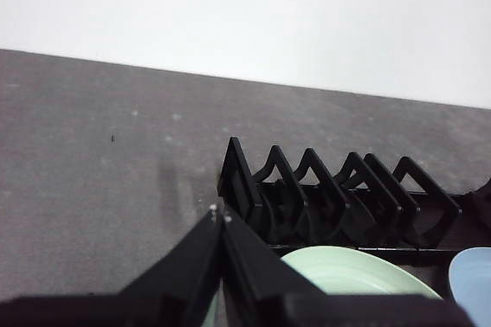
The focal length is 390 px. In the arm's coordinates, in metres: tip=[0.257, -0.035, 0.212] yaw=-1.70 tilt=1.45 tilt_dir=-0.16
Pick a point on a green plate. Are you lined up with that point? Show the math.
Green plate: pixel (344, 269)
Where the gripper would land, going straight down: below the picture
Offset right in the picture: about 0.163 m
Offset up in the picture: about 0.186 m
Picture right, in the arm's axes = (cos(yaw), sin(yaw)) = (cos(-1.70), sin(-1.70)) = (-0.129, -0.992)
Picture up, in the arm's axes = (-sin(yaw), cos(yaw)) = (0.992, -0.129)
Move = offset right * picture right + offset up * picture up = 0.163 * (-0.129, -0.992) + 0.186 * (0.992, -0.129) = (0.163, -0.186) m
New position = tip + move = (0.257, -0.035) + (0.163, -0.186) = (0.420, -0.221) m
Distance to move = sqrt(0.163^2 + (-0.186)^2) = 0.247 m
Lined up (within 0.02 m)? 0.247 >= 0.02, so no
